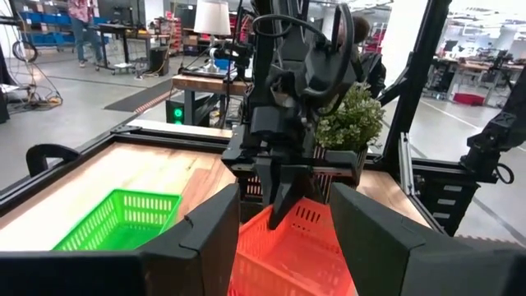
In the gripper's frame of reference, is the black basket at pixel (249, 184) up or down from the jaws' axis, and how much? down by 18.7 cm
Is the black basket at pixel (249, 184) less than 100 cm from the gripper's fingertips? yes
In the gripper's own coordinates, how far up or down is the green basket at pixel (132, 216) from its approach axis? down by 18.8 cm
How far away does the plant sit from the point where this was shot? around 47.7 cm
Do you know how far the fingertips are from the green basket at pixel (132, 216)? around 39.2 cm
